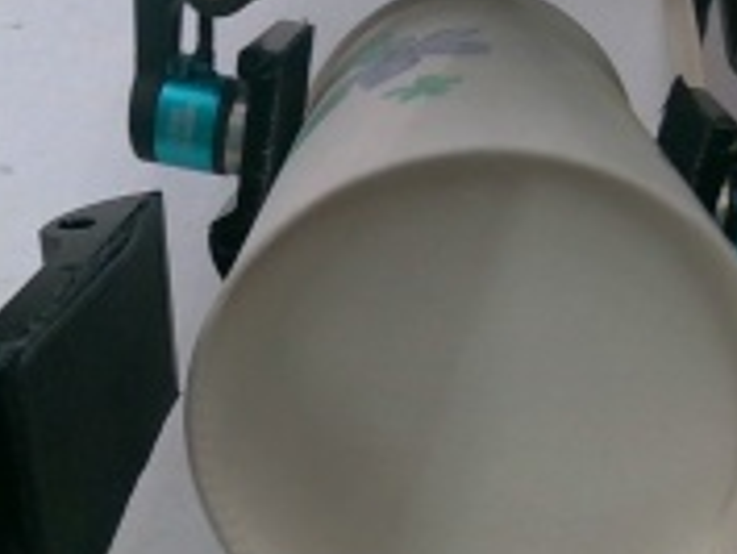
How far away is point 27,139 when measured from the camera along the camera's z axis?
0.26m

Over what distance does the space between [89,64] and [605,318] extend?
0.24 metres

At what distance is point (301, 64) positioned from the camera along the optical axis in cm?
14.2

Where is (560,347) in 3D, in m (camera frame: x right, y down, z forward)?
(0.015, 0.005, 0.070)

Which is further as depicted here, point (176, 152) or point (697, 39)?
point (697, 39)

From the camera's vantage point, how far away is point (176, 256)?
241mm

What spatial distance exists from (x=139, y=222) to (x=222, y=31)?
198 millimetres

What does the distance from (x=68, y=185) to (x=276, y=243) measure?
20.0 centimetres

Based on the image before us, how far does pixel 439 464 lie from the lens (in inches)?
2.99

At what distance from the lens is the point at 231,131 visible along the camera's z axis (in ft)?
0.44

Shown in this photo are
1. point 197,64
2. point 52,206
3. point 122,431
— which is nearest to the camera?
point 122,431

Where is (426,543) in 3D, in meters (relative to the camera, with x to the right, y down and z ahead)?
(0.005, 0.023, 0.079)

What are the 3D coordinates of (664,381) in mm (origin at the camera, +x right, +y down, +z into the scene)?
(23, 8, 71)

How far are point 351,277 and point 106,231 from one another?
36mm

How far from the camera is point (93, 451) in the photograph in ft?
0.28

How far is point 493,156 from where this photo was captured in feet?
0.21

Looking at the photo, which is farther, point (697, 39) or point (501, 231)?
point (697, 39)

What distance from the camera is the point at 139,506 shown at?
0.21 m

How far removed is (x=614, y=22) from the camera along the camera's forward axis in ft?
0.94

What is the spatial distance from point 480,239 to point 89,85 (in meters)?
0.23

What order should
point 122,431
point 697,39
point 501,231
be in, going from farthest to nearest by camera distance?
point 697,39 > point 122,431 > point 501,231

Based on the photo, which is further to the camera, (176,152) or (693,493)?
(176,152)
